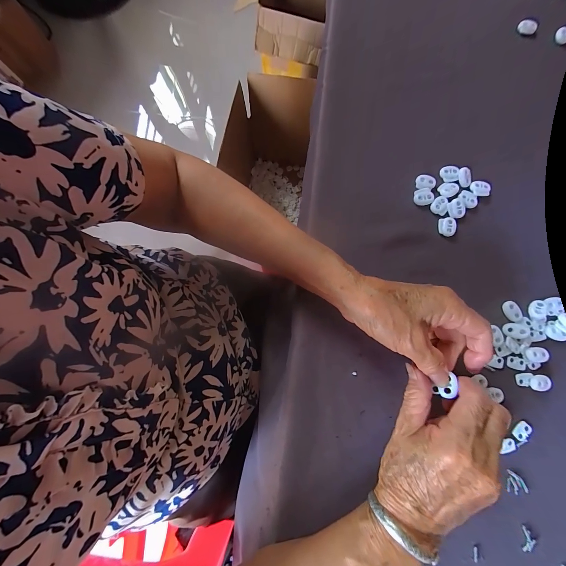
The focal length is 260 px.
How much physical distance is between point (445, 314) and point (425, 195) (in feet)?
0.54

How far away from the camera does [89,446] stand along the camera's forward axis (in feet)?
0.56

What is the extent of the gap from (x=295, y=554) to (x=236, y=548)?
0.10m

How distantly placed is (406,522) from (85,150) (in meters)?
0.35

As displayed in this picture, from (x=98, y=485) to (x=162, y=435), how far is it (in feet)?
0.19

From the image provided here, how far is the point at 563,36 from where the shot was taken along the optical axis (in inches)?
13.75

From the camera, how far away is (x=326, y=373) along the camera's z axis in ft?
0.91

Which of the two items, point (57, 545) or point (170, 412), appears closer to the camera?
point (57, 545)

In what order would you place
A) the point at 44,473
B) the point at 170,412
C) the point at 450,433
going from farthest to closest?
the point at 170,412
the point at 450,433
the point at 44,473

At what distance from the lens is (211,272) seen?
1.124ft

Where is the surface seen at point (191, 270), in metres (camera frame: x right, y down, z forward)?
(-0.119, -0.017, 0.341)

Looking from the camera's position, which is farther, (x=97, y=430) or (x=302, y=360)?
(x=302, y=360)

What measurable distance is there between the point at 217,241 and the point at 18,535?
0.24 metres

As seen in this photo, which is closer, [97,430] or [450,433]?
[97,430]

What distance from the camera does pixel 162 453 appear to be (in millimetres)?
245

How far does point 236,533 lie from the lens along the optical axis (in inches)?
11.66

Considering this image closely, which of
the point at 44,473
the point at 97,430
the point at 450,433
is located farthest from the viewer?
the point at 450,433

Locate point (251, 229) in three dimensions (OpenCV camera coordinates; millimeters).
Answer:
(-30, -51, 252)

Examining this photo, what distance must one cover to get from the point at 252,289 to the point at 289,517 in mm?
280

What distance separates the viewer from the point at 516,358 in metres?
0.28

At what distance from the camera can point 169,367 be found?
245 mm

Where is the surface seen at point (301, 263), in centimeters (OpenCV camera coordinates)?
(1.7, -1.8, 23.6)

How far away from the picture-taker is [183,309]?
282 mm
